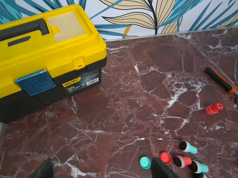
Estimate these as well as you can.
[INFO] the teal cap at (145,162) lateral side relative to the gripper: right
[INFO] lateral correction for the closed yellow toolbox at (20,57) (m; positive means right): -0.16
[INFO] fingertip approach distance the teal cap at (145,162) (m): 0.13
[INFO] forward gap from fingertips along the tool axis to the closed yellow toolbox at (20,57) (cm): 17
